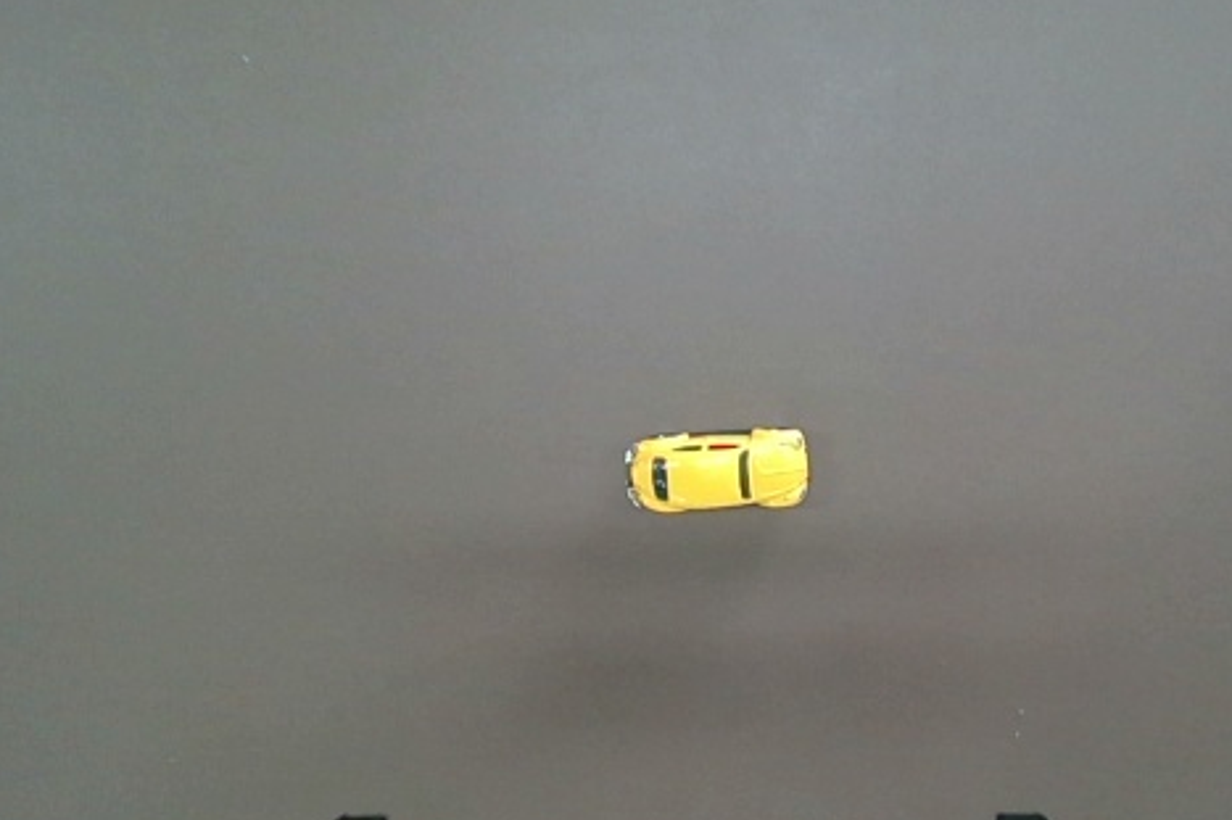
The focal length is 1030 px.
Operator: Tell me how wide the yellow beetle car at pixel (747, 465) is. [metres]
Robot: ~0.04 m
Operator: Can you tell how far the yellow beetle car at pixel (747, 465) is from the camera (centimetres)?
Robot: ~60 cm
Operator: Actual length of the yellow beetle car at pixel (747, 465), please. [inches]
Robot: ~4 in
